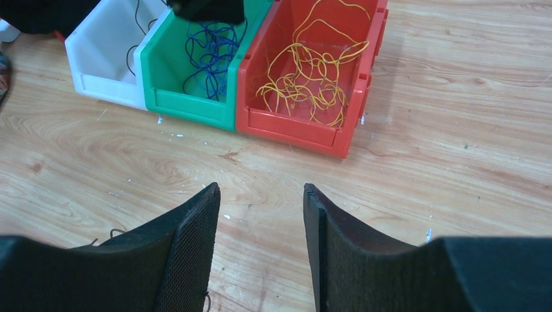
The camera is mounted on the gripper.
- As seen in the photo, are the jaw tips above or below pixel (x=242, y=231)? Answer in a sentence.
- The jaw tips appear above pixel (x=242, y=231) in the photo.
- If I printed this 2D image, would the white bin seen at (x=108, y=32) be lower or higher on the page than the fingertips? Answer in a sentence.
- The white bin seen at (x=108, y=32) is higher in the 2D image.
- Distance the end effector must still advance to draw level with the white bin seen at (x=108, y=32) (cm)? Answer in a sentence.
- The forward distance from the fingertips along the gripper's axis to the white bin seen at (x=108, y=32) is 29 cm.
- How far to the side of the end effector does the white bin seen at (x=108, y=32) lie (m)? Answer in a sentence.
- The TCP must translate sideways to align with the white bin seen at (x=108, y=32), by 0.22 m left.
